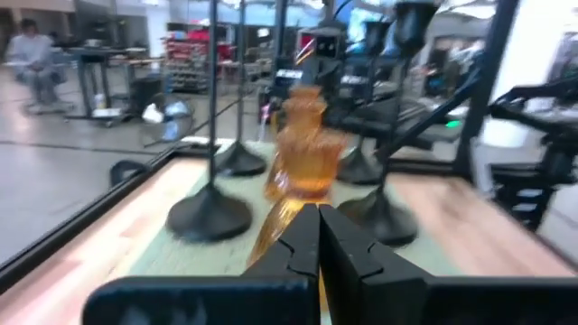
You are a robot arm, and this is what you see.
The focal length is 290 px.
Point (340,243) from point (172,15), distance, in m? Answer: 4.234 m
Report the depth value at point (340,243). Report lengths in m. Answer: 0.074 m
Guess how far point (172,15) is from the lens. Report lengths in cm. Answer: 357.4 cm
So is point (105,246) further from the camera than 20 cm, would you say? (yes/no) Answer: Yes
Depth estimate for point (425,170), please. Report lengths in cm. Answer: 73.1 cm
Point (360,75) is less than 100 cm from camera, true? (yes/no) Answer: Yes
